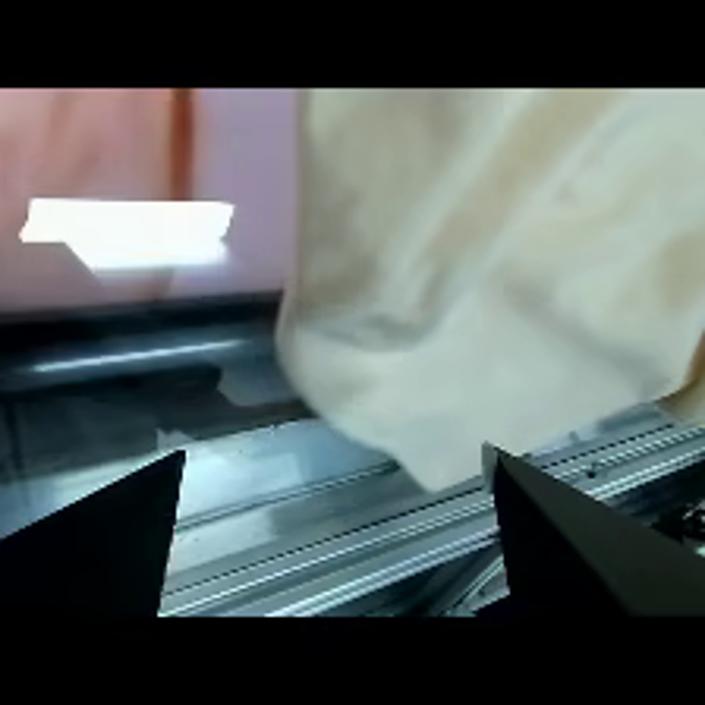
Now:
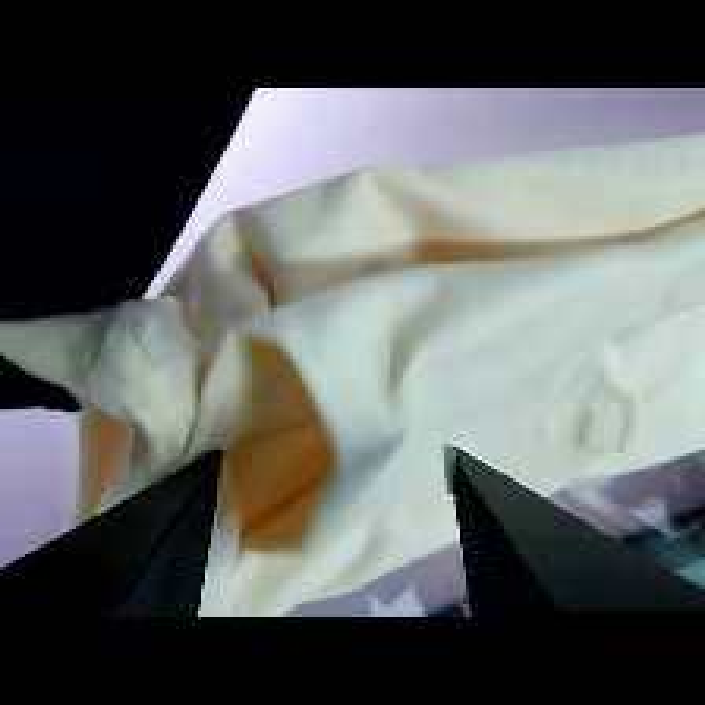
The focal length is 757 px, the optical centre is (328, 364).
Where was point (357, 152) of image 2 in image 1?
out of view
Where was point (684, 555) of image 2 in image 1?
out of view
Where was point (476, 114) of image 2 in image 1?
out of view
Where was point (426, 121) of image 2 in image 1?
out of view
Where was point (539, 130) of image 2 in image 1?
out of view
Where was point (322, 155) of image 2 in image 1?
out of view
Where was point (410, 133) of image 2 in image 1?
out of view
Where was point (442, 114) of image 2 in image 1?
out of view
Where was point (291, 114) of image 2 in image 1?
out of view
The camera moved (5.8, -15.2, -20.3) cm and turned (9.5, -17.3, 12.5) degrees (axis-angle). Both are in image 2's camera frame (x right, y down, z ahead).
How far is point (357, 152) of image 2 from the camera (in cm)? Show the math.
Match in image 1: out of view, so can't triangulate
Depth by eye ≈ 21.0 cm
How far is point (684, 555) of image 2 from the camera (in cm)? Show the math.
Match in image 1: out of view, so can't triangulate
Depth by eye ≈ 48.8 cm
